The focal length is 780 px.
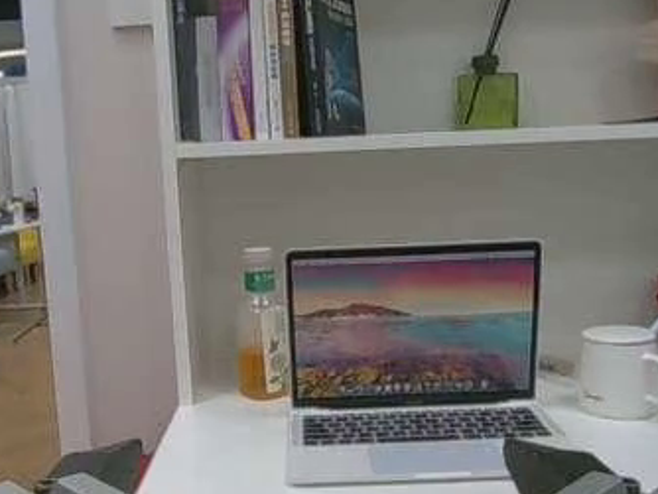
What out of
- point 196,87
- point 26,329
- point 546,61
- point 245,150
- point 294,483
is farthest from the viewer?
point 26,329

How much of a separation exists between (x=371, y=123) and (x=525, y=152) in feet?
0.80

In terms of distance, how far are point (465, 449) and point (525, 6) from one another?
724 mm

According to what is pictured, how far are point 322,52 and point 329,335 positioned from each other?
38.2 centimetres

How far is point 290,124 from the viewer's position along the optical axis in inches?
40.46

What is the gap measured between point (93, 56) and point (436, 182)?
574mm

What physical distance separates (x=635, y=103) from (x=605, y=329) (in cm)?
44.2

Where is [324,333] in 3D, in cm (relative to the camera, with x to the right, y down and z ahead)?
(-0.7, 10.5, 93.5)

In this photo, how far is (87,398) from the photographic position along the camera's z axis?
125.7cm

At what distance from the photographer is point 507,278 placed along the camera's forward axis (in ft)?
3.04

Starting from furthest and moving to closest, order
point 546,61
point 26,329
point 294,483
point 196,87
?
point 26,329 → point 546,61 → point 196,87 → point 294,483

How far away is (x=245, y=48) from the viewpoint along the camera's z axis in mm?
1038

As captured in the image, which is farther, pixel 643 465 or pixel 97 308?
pixel 97 308

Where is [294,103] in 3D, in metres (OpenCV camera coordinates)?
(-0.046, -0.188, 1.024)

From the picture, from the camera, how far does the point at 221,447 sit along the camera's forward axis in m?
0.87

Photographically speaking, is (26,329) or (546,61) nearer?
(546,61)

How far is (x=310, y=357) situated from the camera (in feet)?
3.09

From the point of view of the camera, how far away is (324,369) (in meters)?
0.95

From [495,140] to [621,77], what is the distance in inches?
14.78

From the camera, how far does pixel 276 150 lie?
93.6 centimetres

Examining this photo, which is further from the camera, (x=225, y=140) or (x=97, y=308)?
(x=97, y=308)

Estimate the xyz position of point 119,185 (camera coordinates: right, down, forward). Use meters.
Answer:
(-0.337, -0.097, 1.231)

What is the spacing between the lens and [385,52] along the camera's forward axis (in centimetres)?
121.4
